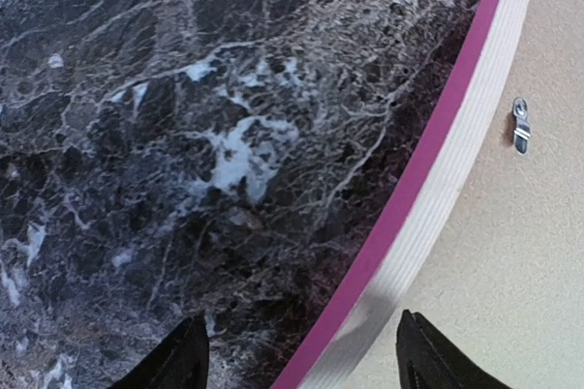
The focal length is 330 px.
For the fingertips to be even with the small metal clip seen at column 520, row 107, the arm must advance 5.6 cm.
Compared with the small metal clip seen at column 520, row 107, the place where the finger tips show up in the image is lower.
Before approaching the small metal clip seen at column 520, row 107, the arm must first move 9.4 cm right and 5.8 cm up.
